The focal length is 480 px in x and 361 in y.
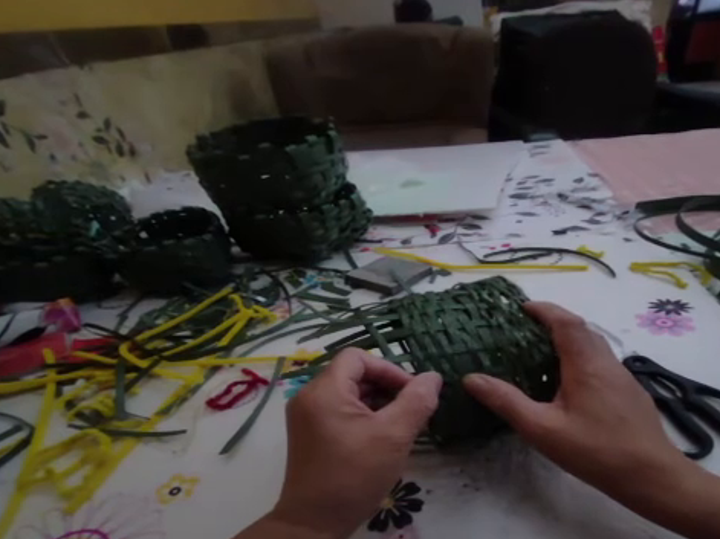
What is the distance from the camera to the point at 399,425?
0.734 ft

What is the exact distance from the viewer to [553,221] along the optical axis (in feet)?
2.31

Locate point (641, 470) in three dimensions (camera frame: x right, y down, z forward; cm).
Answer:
(13.3, 12.4, 18.9)

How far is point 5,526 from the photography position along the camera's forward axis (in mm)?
348

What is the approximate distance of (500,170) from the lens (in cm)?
95.0

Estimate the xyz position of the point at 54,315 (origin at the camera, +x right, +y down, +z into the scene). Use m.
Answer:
(-0.359, 0.080, 0.630)

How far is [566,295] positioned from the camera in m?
0.50

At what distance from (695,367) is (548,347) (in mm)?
199

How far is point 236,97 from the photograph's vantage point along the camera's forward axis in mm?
1794

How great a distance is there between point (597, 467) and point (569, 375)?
2.60 inches

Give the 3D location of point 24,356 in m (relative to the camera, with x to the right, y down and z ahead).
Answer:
(-0.366, 0.134, 0.576)

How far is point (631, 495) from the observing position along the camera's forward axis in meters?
0.19

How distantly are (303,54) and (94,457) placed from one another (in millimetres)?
1758

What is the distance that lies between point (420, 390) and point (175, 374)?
33.7 centimetres

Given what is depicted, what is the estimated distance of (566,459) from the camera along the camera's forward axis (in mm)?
206

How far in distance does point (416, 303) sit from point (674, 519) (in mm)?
213

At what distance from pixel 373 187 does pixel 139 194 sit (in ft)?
2.02

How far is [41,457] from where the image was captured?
1.340ft
